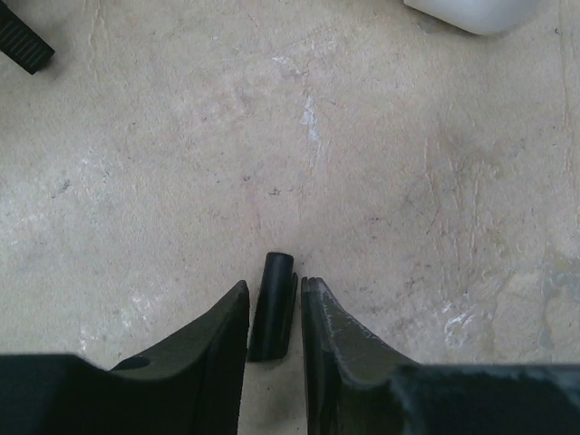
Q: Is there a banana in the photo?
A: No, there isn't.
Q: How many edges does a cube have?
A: Twelve edges.
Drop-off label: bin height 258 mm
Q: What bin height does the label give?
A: The label gives a bin height of 258 mm.
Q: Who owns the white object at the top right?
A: I can't tell from the photo who owns it.
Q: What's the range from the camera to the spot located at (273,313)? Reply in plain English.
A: Around 14.8 cm.
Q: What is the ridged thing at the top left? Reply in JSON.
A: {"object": "black ridged object, partly out of view"}
